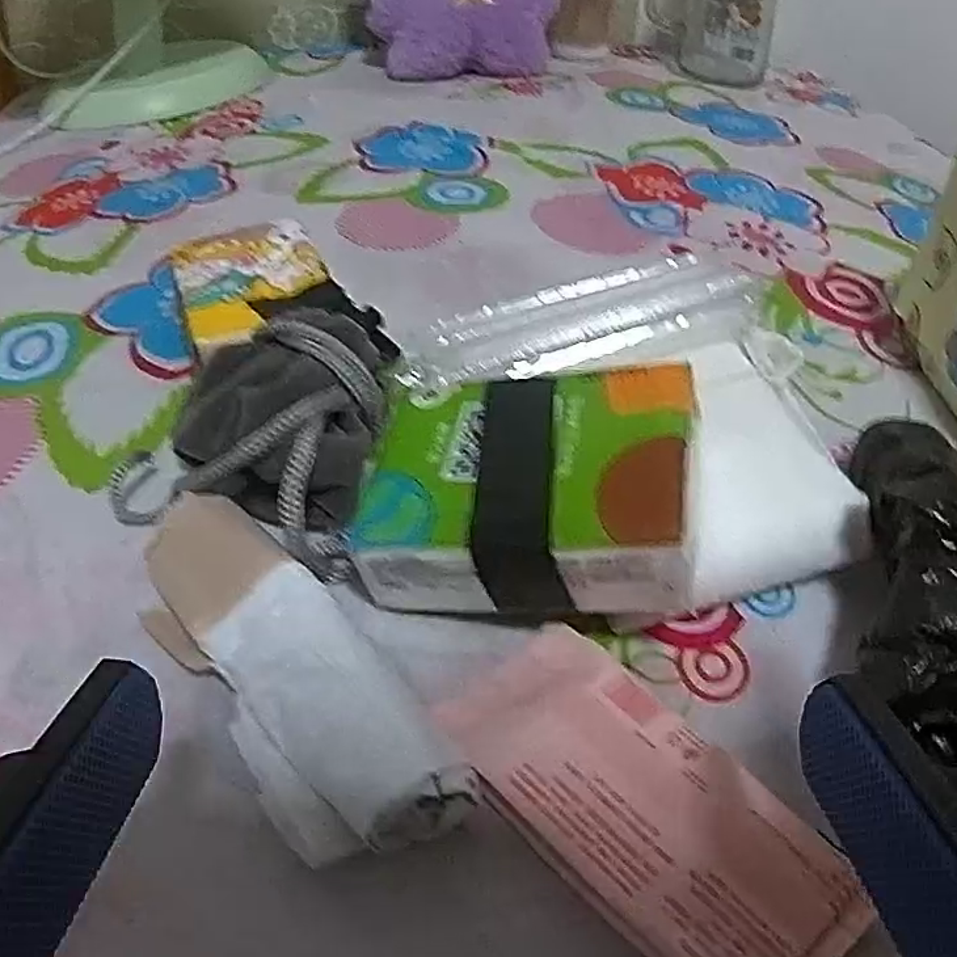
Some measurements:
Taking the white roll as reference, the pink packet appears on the right side in the photo.
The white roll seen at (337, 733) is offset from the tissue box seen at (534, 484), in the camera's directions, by 4 centimetres to the left, 5 centimetres down and 2 centimetres back.
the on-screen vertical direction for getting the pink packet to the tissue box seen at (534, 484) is up
